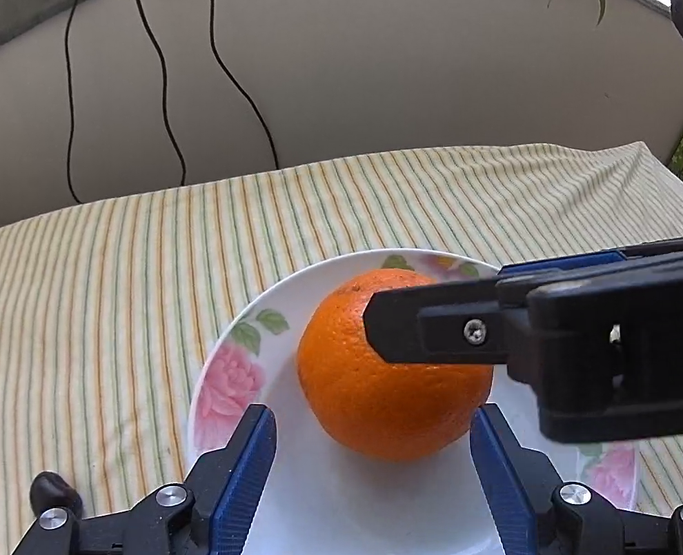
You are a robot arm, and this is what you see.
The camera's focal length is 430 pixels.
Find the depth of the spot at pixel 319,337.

143 millimetres, roughly.

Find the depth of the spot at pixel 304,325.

186 millimetres, roughly.

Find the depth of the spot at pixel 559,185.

314 millimetres, roughly.

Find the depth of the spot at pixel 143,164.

403 millimetres, roughly.

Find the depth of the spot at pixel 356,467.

159 millimetres, roughly.

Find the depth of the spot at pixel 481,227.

272 millimetres, roughly.

